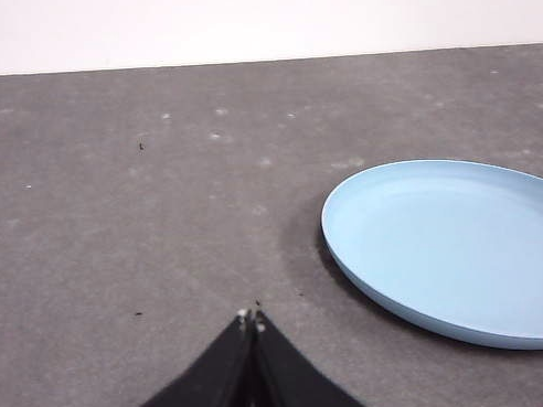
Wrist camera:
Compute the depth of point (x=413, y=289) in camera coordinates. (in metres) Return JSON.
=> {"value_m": 0.317}
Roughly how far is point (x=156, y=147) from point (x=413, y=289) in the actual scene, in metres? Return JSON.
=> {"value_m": 0.299}
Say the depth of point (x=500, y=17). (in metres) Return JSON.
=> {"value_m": 0.838}
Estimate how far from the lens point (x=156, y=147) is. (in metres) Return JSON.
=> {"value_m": 0.504}
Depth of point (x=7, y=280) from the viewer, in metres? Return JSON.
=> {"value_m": 0.320}
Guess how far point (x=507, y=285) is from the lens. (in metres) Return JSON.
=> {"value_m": 0.321}
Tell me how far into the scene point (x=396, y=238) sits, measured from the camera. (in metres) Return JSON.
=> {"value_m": 0.362}
